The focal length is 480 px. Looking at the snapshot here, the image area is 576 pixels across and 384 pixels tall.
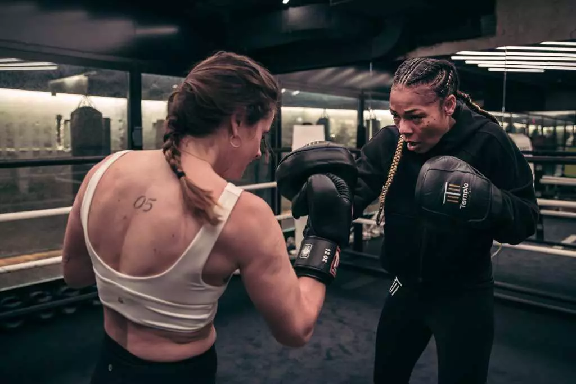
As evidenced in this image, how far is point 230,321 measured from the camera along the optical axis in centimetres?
289

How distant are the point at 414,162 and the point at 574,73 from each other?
2799 mm

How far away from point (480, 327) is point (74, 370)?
188 cm

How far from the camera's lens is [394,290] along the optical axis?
1455mm

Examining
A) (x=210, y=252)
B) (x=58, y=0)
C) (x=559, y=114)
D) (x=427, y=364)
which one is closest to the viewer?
(x=210, y=252)

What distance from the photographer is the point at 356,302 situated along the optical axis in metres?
3.23

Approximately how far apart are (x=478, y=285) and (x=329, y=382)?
3.60 feet

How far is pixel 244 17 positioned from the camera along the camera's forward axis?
4.03m

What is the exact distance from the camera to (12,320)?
2.75 meters

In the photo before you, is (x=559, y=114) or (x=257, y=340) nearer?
(x=257, y=340)

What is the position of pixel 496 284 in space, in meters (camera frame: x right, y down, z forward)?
(1.26, 0.56, 2.88)

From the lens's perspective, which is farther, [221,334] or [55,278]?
[55,278]

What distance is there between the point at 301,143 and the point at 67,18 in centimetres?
188

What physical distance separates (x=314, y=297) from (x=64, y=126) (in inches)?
133

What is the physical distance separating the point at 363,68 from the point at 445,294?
3.41 metres

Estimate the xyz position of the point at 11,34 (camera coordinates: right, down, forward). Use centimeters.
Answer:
(-169, -97, 291)

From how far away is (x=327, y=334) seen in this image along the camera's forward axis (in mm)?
2705

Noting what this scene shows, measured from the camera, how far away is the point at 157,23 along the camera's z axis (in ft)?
12.3

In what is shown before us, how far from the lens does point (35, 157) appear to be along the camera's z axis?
362cm

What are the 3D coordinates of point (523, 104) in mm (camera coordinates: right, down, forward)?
(1832, -677, 3693)

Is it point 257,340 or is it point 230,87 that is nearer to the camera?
point 230,87

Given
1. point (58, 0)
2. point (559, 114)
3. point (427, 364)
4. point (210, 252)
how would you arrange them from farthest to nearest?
point (559, 114) > point (58, 0) > point (427, 364) > point (210, 252)

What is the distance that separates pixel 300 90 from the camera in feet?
15.9
